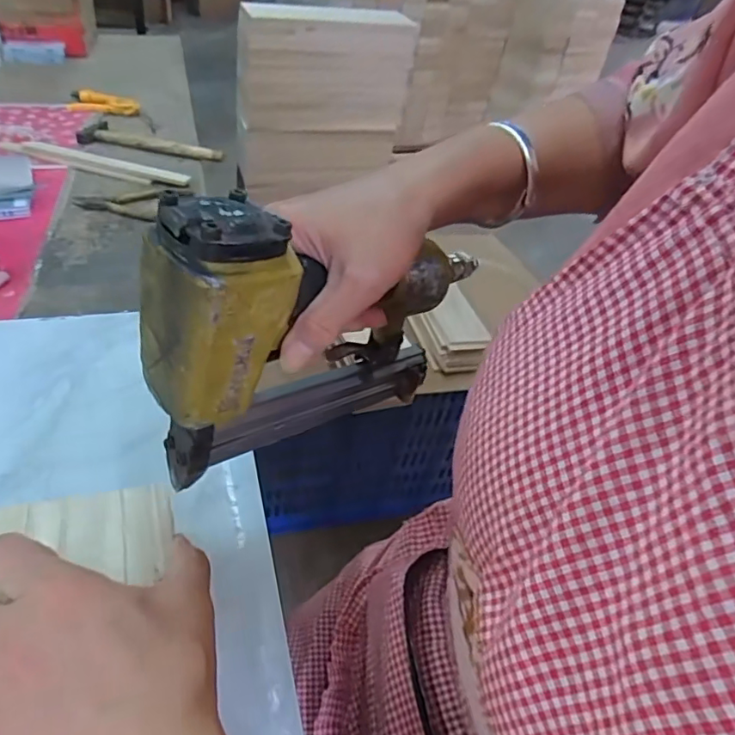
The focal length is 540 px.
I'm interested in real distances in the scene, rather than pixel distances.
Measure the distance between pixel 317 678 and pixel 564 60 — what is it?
248.9 cm

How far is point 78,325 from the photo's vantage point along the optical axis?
48.9 cm

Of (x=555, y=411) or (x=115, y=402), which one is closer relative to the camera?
(x=555, y=411)

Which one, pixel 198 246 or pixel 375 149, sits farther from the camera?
pixel 375 149

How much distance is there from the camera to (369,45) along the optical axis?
873 mm

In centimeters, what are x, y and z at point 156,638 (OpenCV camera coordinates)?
(-9.0, 11.2, 22.2)

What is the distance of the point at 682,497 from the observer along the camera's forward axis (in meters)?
0.142

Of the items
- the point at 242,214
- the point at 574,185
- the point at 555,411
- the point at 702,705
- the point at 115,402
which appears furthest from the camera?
the point at 115,402

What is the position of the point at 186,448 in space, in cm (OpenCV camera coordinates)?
(-10.1, 4.3, 28.8)

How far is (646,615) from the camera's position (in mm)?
140

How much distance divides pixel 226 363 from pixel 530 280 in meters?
0.685

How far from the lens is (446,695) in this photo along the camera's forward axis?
12.58 inches

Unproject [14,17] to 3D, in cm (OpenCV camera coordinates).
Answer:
(-78.7, -77.9, 104.8)

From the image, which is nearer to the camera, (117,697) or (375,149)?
(117,697)

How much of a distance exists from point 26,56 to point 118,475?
3.847 ft

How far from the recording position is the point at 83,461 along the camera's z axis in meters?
0.391

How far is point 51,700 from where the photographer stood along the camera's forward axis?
0.195m

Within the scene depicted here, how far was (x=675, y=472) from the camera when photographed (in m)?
0.148

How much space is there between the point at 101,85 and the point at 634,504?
58.79 inches

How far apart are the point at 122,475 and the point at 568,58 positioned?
2.477m

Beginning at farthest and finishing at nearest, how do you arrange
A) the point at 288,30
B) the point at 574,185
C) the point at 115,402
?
1. the point at 288,30
2. the point at 115,402
3. the point at 574,185

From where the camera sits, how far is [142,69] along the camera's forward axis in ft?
4.150

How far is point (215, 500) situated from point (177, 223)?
237 mm
